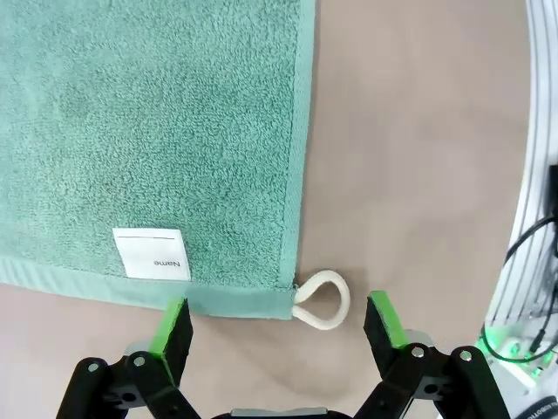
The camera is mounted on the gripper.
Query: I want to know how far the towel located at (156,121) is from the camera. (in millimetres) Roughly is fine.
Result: Approximately 130 mm.
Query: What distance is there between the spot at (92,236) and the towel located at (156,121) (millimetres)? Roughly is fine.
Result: Around 66 mm.
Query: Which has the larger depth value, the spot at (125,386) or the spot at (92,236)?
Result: The spot at (92,236), I'd say.
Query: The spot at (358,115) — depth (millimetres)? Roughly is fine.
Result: Around 136 mm.
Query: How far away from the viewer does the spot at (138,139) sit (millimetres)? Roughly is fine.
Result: 131 mm.
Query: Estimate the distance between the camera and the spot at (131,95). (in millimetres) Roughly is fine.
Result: It's about 126 mm away.
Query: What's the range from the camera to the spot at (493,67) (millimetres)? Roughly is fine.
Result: Looks like 133 mm.
